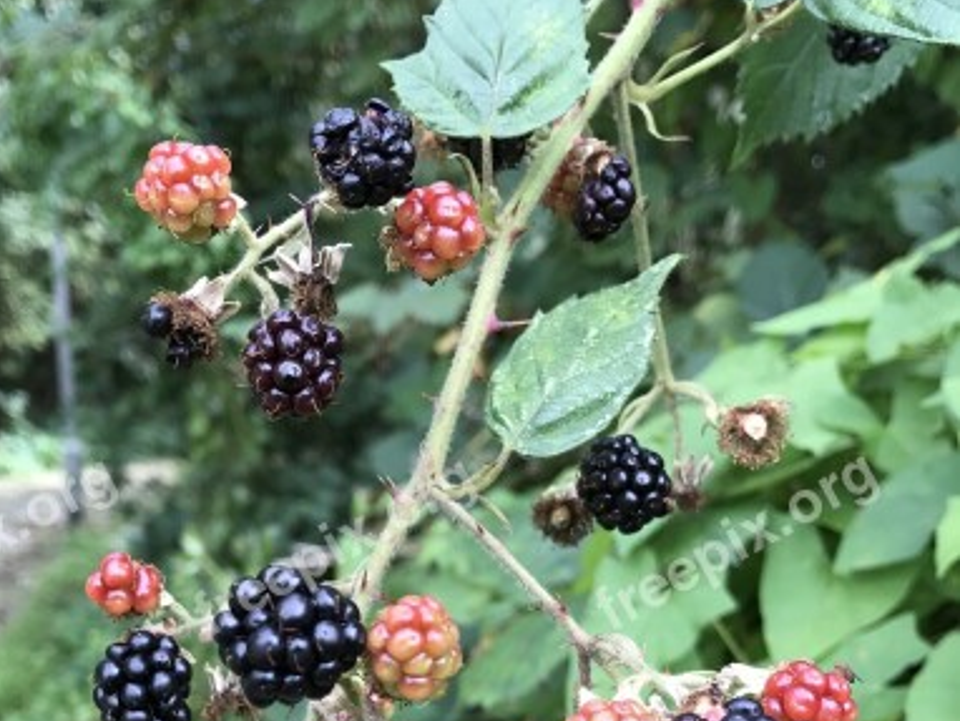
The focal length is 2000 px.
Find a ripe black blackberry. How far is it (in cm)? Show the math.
Location: (287, 636)
Opposite edges: (214, 619), (360, 651)
Apparent size = √((360 − 214)² + (651 − 619)²) = 149 px
Physical size ≈ 2.0 cm
Distance from the camera = focal length × physical size ÷ apparent size = 2000 × 2.0 ÷ 149 = 26.8 cm
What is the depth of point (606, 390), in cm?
29.6
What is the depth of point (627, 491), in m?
0.333
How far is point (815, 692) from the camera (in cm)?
29.4
